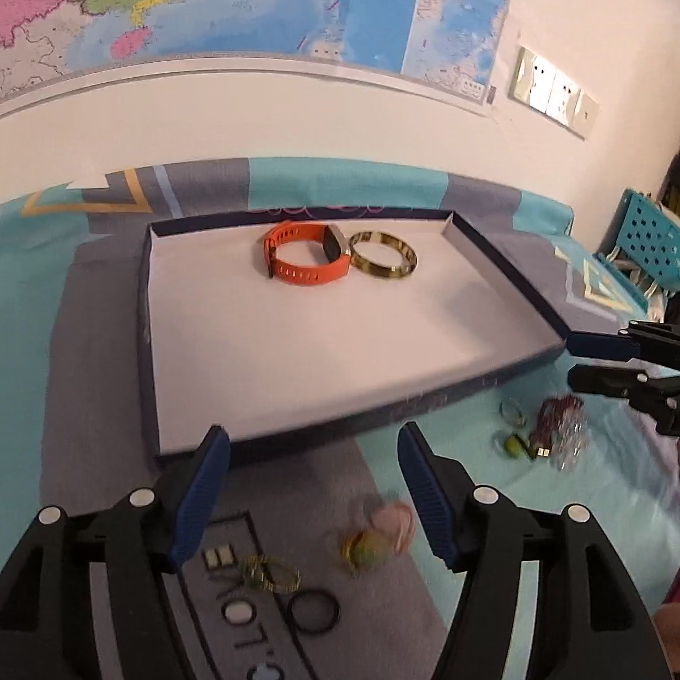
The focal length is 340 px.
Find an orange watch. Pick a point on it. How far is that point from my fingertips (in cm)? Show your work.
Where the fingertips would meet: pixel (311, 432), depth ≈ 13.1 cm
Orange watch: pixel (289, 231), depth ≈ 26.5 cm
Ahead = object depth - fingertip depth = 26.5 - 13.1 = 13.4 cm
Right of the fingertips ≈ -1.9 cm
Down from the fingertips ≈ -12.6 cm
Total distance = √(ahead² + right² + down²) = √(13.4² + (-1.9)² + (-12.6)²) = 18.5 cm
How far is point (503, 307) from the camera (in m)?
0.268
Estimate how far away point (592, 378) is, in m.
0.146
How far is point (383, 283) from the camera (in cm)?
25.7
